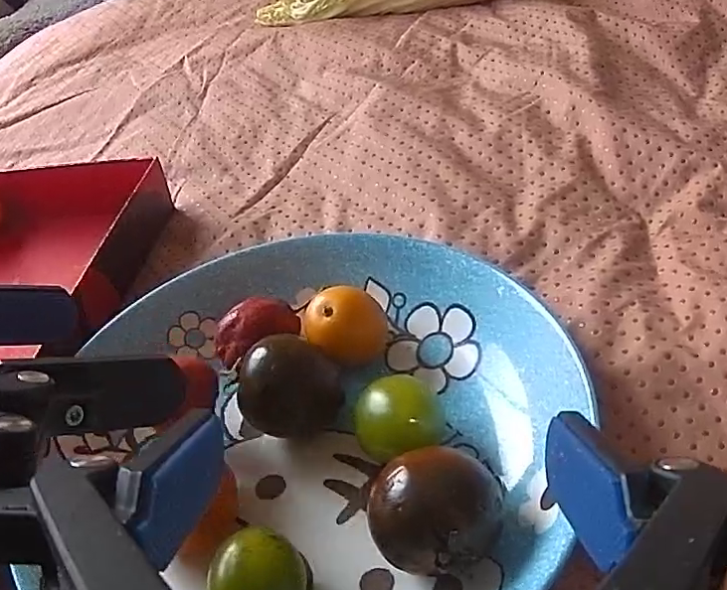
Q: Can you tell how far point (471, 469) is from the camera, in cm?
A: Maybe 20.9 cm.
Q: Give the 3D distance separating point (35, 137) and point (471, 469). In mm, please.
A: They're about 418 mm apart.
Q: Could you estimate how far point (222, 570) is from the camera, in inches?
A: Around 7.7 in.
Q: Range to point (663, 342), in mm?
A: It's about 244 mm away.
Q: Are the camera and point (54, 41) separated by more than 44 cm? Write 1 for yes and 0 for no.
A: 1
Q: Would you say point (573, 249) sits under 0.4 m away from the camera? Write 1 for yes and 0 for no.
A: 1
